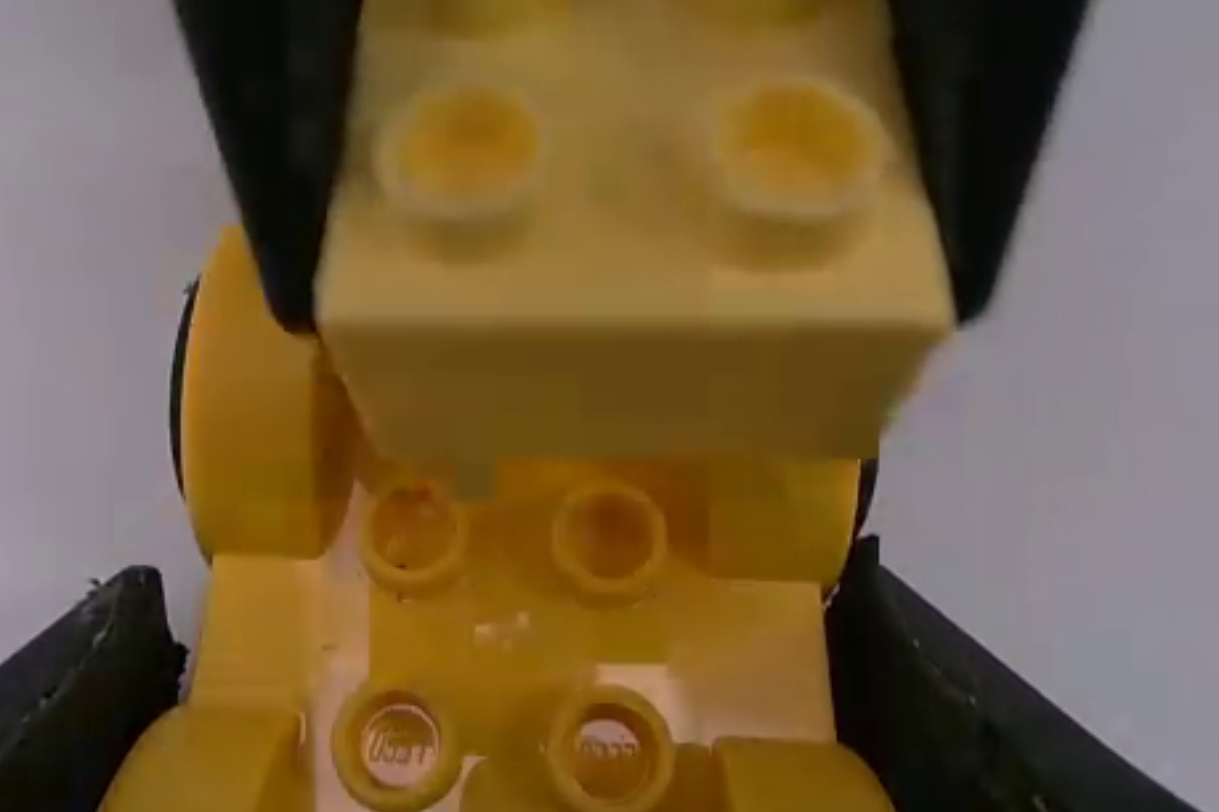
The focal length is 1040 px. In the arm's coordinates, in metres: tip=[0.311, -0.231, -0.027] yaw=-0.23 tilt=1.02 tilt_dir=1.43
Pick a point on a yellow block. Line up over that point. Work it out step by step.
Yellow block: at (633, 232)
Spot straight below the gripper: (482, 632)
Gap right in the image ≈ 0.015 m
Gap up in the image ≈ 0.010 m
Image right, in the arm's axes = (cos(yaw), sin(yaw)) = (cos(-0.23), sin(-0.23)) = (0.974, -0.228)
Image up, in the arm's axes = (-sin(yaw), cos(yaw)) = (0.228, 0.974)
Move = gap right × image right + gap up × image up = 0.015 × (0.974, -0.228) + 0.010 × (0.228, 0.974) = (0.017, 0.006) m
New position = tip + move = (0.311, -0.231) + (0.017, 0.006) = (0.328, -0.225) m
Length of the move = √(0.017² + 0.006²) = 0.018 m
Lined up before moving (within 0.02 m)? 0.018 < 0.02, so yes
